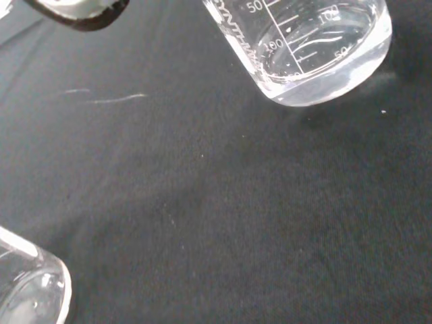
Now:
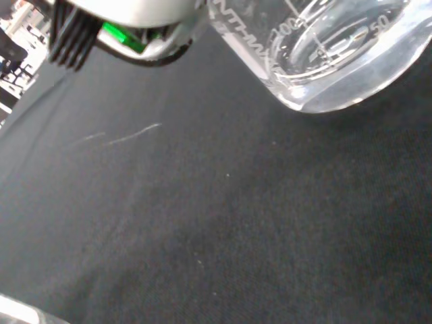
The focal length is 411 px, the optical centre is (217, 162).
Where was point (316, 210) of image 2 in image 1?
[266, 196]
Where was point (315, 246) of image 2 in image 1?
[261, 222]
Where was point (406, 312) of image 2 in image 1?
[312, 274]
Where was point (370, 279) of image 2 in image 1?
[294, 251]
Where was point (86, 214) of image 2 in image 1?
[71, 166]
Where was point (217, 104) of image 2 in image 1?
[198, 89]
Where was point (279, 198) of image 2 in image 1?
[240, 182]
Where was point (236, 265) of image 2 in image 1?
[201, 228]
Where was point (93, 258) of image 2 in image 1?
[78, 205]
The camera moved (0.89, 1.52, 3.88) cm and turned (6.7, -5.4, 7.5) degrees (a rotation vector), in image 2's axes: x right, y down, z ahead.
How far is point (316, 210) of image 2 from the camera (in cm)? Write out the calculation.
In image 1: (266, 196)
Lens distortion: small
With the camera's turn undone = (266, 196) rotated by (-6.7, 5.4, -7.5) degrees = (314, 236)
Disparity in y = 236 − 210 = 26 px
Pixels from centre = 236 − 162 = 74 px
Depth = (focal length × move down − pixels from centre × move ahead) ÷ disparity = (411 × 1.52 − 74 × 3.88) ÷ 26 = (624.72 − 287.12) ÷ 26 = 337.6 ÷ 26 = 13.0 cm
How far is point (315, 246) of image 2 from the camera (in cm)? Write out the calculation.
In image 1: (261, 222)
Lens distortion: small
With the camera's turn undone = (261, 222) rotated by (-6.7, 5.4, -7.5) degrees = (313, 264)
Disparity in y = 264 − 246 = 18 px
Pixels from centre = 264 − 162 = 102 px
Depth = (focal length × move down − pixels from centre × move ahead) ÷ disparity = (411 × 1.52 − 102 × 3.88) ÷ 18 = (624.72 − 395.76) ÷ 18 = 228.96 ÷ 18 = 12.7 cm
